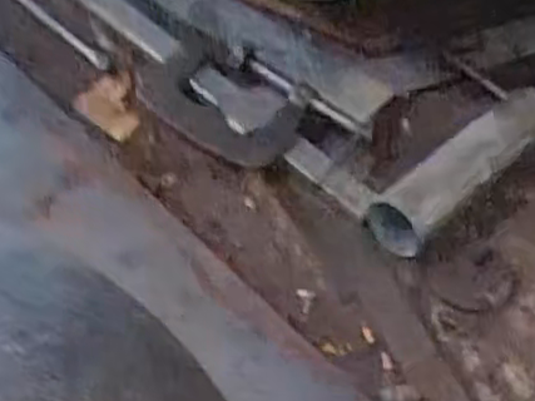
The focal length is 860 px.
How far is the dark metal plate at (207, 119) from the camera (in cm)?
155.7
